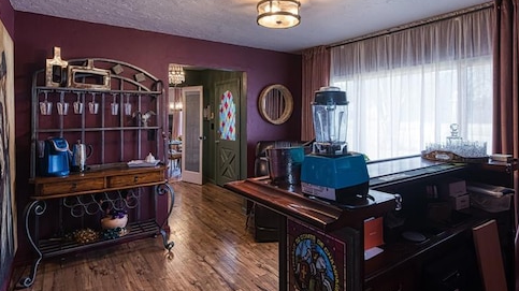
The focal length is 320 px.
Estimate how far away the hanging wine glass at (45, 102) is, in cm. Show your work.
Opposite edges: (45, 90), (46, 115)
Real size ~ 23.3 cm
Size in pixels = sqrt((46 - 45)**2 + (115 - 90)**2) = 25 px
Depth = focal length * real size / size in pixels = 320 * 23.3 / 25 = 298.2 cm
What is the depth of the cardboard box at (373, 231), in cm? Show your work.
Opposite edges: (373, 217), (374, 248)
Real size ~ 15.6 cm
Size in pixels = sqrt((374 - 373)**2 + (248 - 217)**2) = 31 px
Depth = focal length * real size / size in pixels = 320 * 15.6 / 31 = 161.0 cm
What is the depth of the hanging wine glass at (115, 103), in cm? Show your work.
Opposite edges: (114, 93), (114, 115)
Real size ~ 23.3 cm
Size in pixels = 115 - 93 = 22 px
Depth = focal length * real size / size in pixels = 320 * 23.3 / 22 = 338.9 cm
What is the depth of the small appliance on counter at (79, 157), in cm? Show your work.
Opposite edges: (80, 139), (80, 172)
Real size ~ 31.2 cm
Size in pixels = 172 - 139 = 33 px
Depth = focal length * real size / size in pixels = 320 * 31.2 / 33 = 302.5 cm
